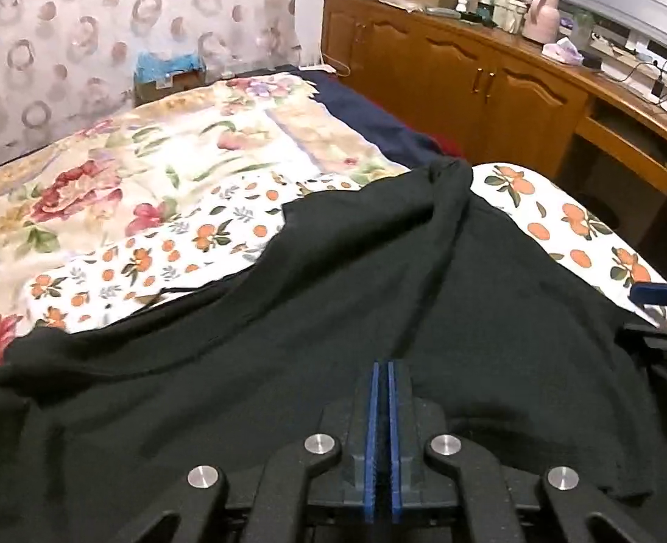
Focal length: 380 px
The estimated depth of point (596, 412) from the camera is 0.15 m.
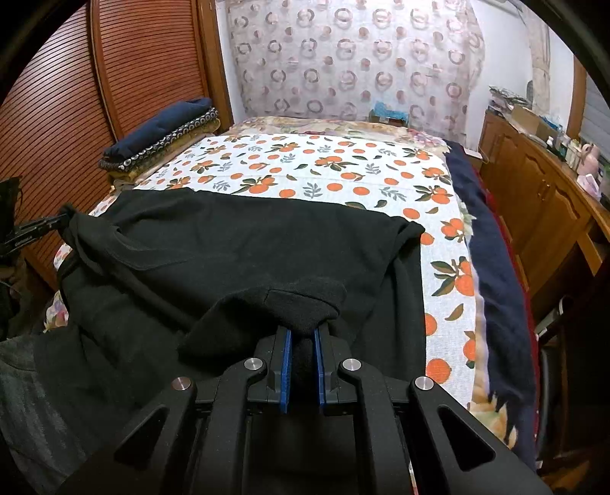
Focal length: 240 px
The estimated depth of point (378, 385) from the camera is 0.06 m.
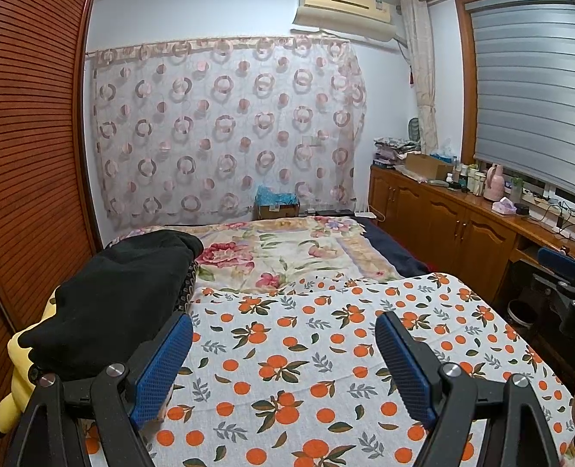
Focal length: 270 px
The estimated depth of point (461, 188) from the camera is 1.54 m.
